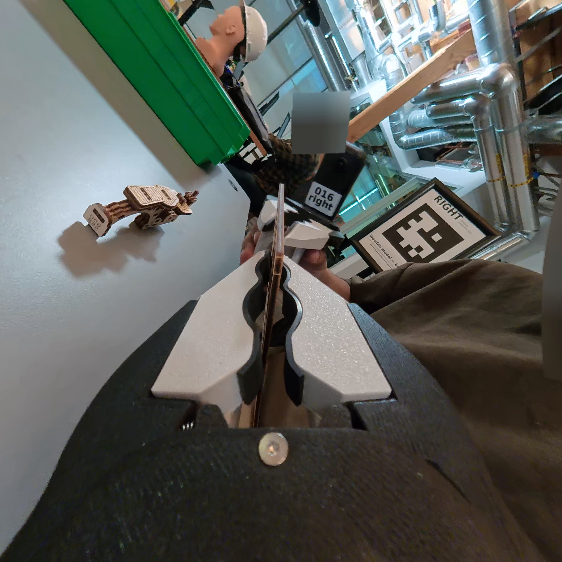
Give me the depth of the spot at pixel <8, 233>. Answer in a sentence.
From where the picture was taken, the spot at pixel <8, 233> is about 0.113 meters away.
Camera-to-spot at pixel <84, 391> range? Answer in a sentence.
The camera's distance to the spot at pixel <84, 391> comes out to 0.105 meters.
Is the camera more than 0.2 meters away from the spot at pixel <393, 294>?
yes
i need the depth for the spot at pixel <404, 65>
Answer in a sentence.
The distance between the lens and the spot at pixel <404, 65> is 3.214 meters.
Between the spot at pixel <413, 106> and the spot at pixel <560, 540>, which is at greater depth? Answer in a sentence.
Of the spot at pixel <413, 106> and the spot at pixel <560, 540>, the one sitting further away is the spot at pixel <413, 106>.
i need the depth for the spot at pixel <147, 207>
Answer in a sentence.
The spot at pixel <147, 207> has a depth from the camera of 0.161 meters.
How far would I have to move to get from the spot at pixel <413, 106> to the spot at pixel <393, 294> in a straight line? Answer in a sentence.
The vector from the spot at pixel <413, 106> to the spot at pixel <393, 294> has a length of 4.113 meters.
